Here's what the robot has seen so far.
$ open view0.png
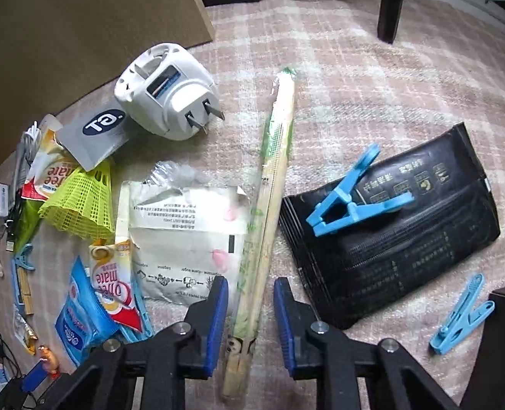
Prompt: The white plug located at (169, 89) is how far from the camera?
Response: about 12.0 cm

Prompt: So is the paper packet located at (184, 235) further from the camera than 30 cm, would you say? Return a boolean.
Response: false

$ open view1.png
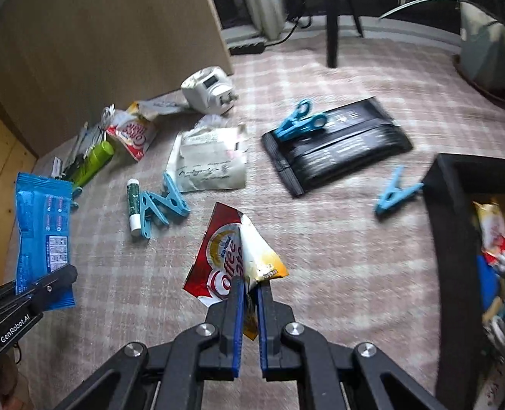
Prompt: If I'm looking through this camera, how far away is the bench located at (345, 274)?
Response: about 16.3 cm

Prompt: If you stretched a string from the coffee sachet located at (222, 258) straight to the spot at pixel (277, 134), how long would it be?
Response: about 13.6 cm

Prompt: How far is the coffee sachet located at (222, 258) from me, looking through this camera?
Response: about 12.8 cm

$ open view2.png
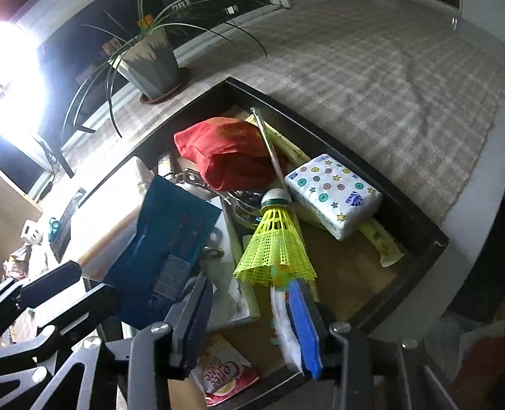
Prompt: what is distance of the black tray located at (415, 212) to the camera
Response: about 15.5 cm

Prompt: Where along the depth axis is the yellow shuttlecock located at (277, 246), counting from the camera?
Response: about 16.1 cm

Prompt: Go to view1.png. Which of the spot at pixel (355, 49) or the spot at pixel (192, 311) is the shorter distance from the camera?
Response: the spot at pixel (192, 311)

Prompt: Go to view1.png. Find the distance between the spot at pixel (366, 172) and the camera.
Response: about 19.6 cm

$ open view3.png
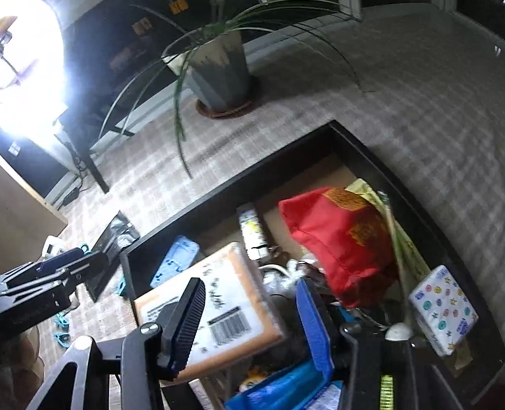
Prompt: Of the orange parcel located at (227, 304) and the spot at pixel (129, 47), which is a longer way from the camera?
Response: the spot at pixel (129, 47)

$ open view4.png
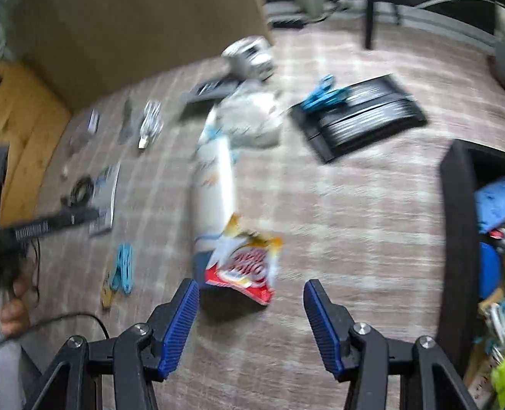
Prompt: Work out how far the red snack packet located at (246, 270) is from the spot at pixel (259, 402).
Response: about 12.1 cm

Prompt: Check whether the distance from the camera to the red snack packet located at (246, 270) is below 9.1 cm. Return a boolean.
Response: false

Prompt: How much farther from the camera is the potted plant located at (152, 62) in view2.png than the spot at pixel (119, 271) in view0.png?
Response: 23.4 cm

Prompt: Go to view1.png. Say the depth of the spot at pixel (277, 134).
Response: about 21.5 cm

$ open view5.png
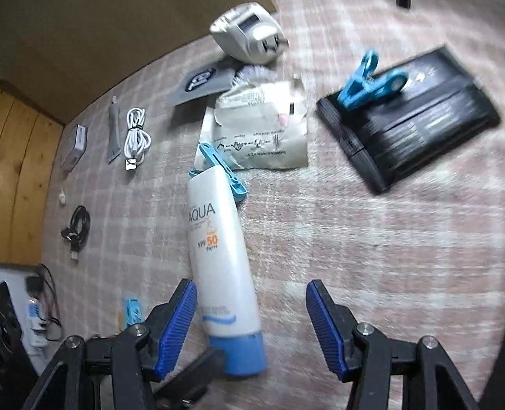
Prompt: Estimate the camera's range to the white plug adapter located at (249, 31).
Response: about 15.9 cm

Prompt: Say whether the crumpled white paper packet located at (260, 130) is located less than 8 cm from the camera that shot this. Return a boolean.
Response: false

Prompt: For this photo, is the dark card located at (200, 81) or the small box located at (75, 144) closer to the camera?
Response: the dark card

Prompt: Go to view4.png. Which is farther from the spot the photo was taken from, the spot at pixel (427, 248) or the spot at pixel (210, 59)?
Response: the spot at pixel (210, 59)

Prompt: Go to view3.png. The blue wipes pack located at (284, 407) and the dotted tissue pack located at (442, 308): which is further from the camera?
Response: the dotted tissue pack

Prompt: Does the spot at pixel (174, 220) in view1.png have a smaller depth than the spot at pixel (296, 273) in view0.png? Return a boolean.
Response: false

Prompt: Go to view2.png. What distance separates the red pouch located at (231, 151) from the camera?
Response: about 20.6 cm

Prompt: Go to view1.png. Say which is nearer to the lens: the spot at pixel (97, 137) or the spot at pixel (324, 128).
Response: the spot at pixel (324, 128)

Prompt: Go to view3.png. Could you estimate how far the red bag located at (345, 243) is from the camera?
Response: about 16.9 cm

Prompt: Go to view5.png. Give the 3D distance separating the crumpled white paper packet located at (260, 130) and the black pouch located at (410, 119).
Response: about 10.7 cm

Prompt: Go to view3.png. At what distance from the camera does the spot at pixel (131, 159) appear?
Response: about 42.6 cm

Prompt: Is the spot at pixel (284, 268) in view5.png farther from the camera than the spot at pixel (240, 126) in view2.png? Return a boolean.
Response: false

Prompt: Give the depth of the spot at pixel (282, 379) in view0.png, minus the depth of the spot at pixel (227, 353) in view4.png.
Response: -5.4 cm

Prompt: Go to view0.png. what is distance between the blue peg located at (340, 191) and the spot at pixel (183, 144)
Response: about 11.0 cm

